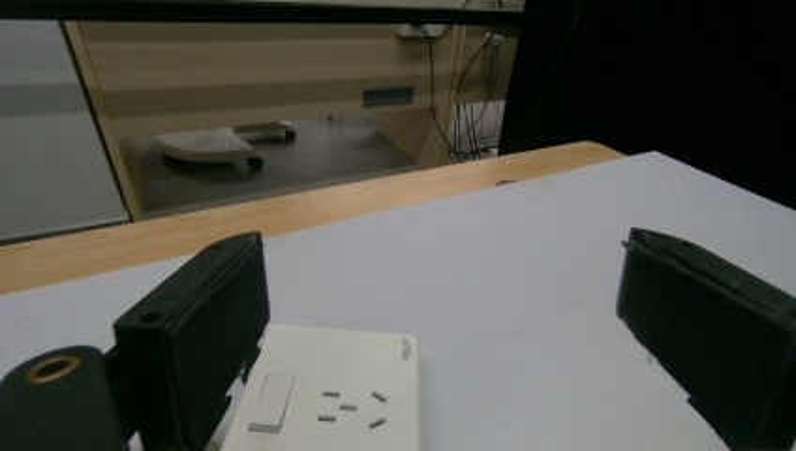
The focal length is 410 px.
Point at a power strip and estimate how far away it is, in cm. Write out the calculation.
Pixel: (329, 399)
Opposite edges: (246, 388), (417, 388)
Size in pixels = 417 - 246 = 171 px
Actual size ≈ 8.3 cm
Depth = focal length × actual size / size in pixels = 410 × 8.3 / 171 = 19.9 cm
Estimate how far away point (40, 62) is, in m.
0.978
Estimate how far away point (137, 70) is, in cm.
110.8
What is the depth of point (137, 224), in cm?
36.9
